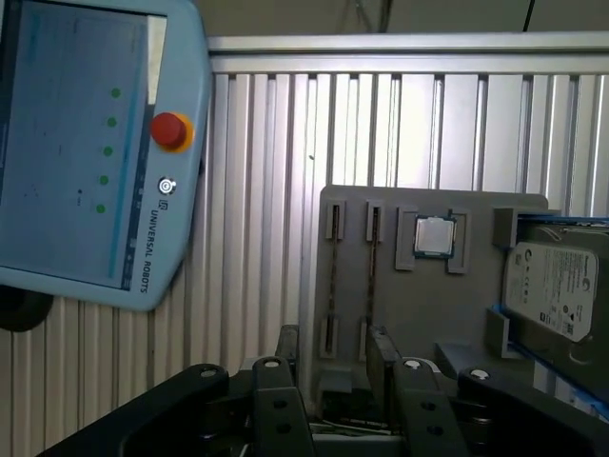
[request] how far away is the point at (221, 331) from the camera in this shot
(Unit: cm) No need to be exact. Spell it out.
[reply] Thirty-eight centimetres.
[request] Between the pale blue control tablet near (95, 144) and the point at (516, 267), how far is it, in cm? No need to be exact. Spell it out.
[reply] Thirty-nine centimetres.
[request] Give the depth of the pale blue control tablet near (95, 144) relative to the camera. (Unit: cm) No need to be exact. Spell it out.
[reply] Thirty-five centimetres.
